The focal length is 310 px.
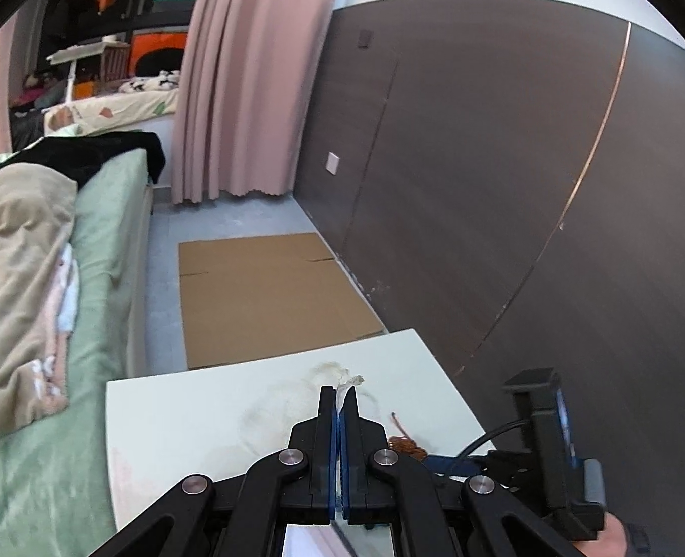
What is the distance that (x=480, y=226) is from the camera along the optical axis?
0.723m

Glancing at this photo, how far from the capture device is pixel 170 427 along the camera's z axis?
0.855 feet

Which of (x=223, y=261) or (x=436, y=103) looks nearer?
(x=436, y=103)

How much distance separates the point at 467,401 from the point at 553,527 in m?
0.741

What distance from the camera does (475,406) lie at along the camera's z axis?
75.1 centimetres

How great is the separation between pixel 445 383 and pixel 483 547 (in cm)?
38.1

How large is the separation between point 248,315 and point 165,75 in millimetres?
1314

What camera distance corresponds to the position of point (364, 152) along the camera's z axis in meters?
1.145

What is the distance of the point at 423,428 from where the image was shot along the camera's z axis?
333 mm

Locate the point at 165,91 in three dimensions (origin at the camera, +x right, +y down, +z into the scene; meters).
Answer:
(-0.850, -0.957, 1.135)

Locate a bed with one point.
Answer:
[103, 301]

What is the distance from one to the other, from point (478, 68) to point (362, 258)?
82.9 cm

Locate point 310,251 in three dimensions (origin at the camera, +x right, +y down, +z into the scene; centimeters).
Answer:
(-14.4, -12.6, 141.3)

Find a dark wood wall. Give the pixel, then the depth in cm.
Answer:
(533, 192), 57.8 cm

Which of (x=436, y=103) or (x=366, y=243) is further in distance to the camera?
(x=366, y=243)

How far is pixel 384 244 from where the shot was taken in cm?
109.4

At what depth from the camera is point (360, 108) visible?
3.712 ft

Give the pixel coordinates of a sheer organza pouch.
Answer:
(341, 394)

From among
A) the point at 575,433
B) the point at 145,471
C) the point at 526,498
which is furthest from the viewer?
the point at 575,433

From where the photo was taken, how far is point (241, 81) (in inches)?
47.78
